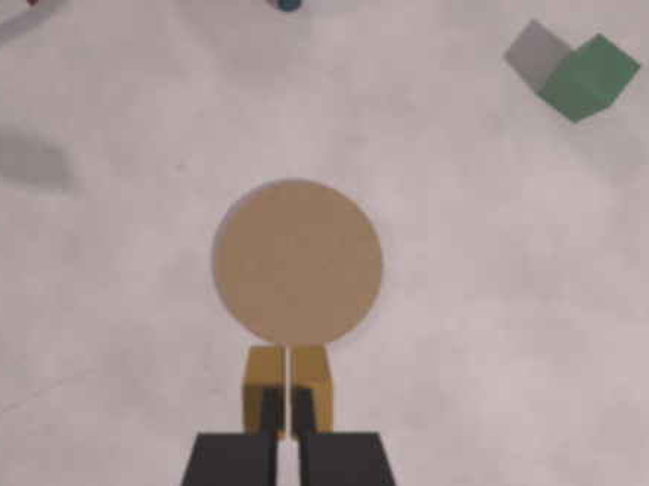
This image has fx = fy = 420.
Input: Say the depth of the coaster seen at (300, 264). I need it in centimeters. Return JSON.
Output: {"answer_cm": 23.8}
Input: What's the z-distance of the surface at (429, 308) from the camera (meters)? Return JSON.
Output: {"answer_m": 0.248}
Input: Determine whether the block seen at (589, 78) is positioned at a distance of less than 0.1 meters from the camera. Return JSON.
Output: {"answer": false}
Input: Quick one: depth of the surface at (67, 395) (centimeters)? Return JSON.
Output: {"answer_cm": 22.7}
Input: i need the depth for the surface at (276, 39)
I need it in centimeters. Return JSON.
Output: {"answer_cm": 24.3}
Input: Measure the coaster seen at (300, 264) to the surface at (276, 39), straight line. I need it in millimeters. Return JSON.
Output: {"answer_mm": 132}
